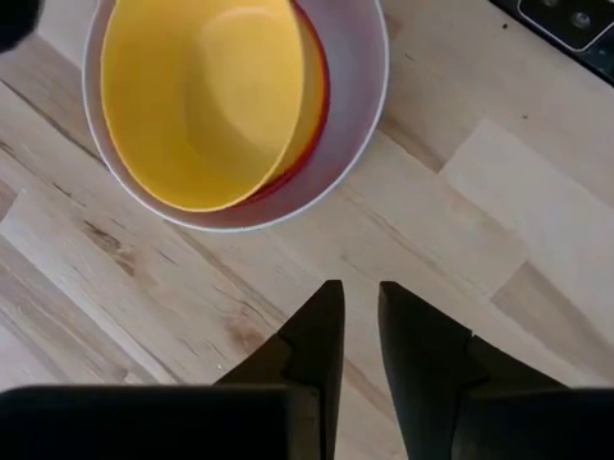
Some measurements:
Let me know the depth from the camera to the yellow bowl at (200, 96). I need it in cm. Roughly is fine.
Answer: 25
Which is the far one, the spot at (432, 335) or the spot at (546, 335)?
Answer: spot at (546, 335)
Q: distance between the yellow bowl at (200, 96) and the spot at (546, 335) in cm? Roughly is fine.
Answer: 24
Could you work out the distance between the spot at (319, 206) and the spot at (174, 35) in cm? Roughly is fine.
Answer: 13
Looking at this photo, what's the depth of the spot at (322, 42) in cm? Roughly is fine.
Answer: 24
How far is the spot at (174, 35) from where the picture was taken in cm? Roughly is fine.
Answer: 24
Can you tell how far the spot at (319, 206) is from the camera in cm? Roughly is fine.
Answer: 26
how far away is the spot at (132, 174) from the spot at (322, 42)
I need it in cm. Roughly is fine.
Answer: 13
